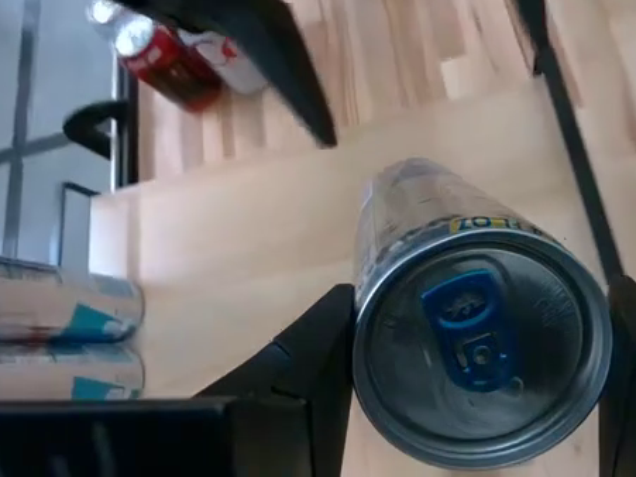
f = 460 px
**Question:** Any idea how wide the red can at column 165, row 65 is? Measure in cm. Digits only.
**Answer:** 5.9

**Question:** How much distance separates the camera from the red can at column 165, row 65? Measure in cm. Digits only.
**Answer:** 50.5

